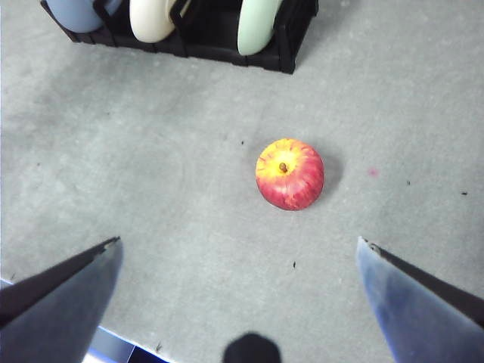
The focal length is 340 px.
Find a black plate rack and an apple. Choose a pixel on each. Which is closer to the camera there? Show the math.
Black plate rack: pixel (206, 33), depth ≈ 51.0 cm
Apple: pixel (290, 166), depth ≈ 33.7 cm
Depths: 33.7 < 51.0
Closer to the camera: apple
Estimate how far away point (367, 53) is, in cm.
44.1
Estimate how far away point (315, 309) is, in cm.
33.4
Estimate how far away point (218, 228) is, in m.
0.39
